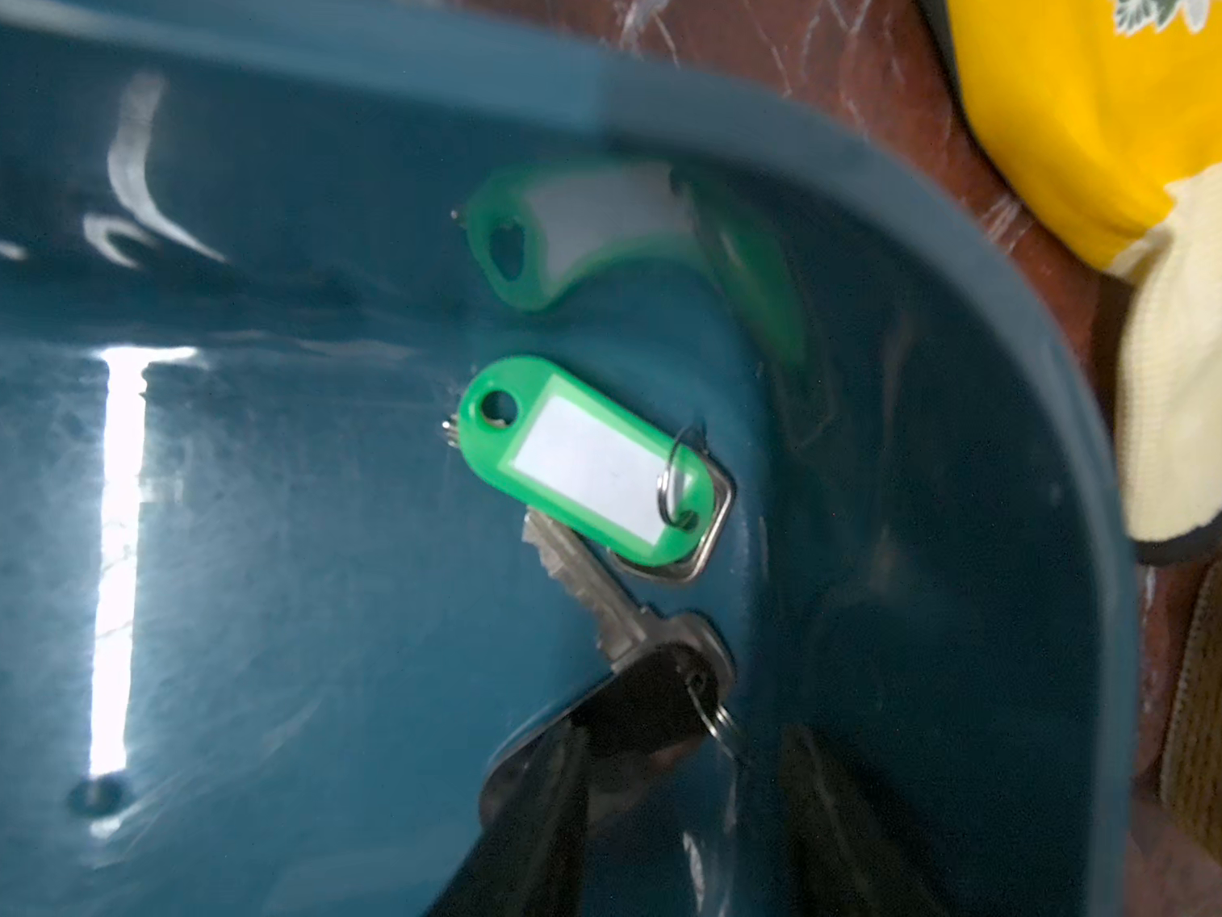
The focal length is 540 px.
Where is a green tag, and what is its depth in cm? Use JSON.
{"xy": [551, 444], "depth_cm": 9.4}
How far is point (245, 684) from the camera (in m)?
0.088
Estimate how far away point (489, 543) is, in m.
0.097
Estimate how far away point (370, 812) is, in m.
0.095
